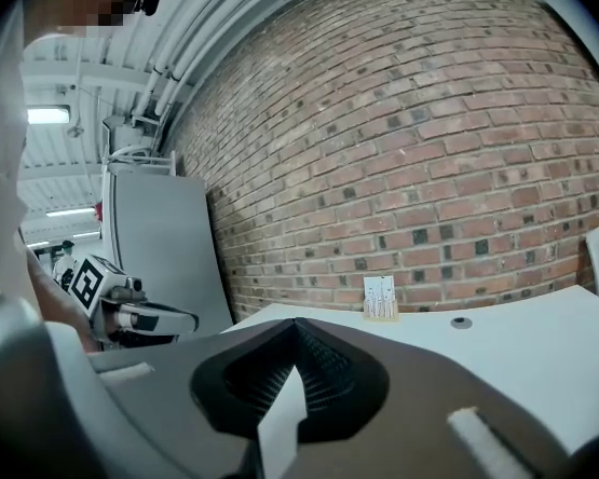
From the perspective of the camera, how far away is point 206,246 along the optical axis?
0.848 meters

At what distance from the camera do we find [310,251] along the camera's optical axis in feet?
2.024

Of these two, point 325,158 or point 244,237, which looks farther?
point 244,237

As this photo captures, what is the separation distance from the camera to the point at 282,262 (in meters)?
0.702

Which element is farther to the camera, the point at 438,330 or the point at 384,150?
the point at 384,150

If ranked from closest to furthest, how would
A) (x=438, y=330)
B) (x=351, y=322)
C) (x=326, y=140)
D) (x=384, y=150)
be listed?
(x=438, y=330) < (x=384, y=150) < (x=351, y=322) < (x=326, y=140)

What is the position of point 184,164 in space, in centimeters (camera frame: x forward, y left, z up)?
(118.7, 102.1, 66.9)

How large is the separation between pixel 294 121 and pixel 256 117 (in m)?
0.247

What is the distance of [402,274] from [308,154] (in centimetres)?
52.1

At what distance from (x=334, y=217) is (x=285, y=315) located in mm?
423

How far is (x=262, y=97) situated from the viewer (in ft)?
2.084

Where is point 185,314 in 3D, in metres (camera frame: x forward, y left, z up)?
(0.177, 0.151, -0.099)

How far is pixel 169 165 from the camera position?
113.7cm

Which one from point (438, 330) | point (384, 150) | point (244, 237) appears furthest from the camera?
point (244, 237)

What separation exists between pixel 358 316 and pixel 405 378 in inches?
20.71

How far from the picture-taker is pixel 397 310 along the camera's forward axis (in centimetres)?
46.2

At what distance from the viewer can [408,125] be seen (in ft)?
1.215

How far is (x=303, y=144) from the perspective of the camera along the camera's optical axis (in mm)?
565

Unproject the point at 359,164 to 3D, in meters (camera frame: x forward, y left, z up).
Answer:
(0.471, -0.191, 0.237)

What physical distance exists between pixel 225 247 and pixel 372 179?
34.05 inches

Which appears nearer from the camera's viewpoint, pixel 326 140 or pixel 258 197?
pixel 326 140

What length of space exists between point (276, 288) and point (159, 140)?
7.154 ft

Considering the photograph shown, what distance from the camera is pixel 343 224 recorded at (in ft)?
1.742
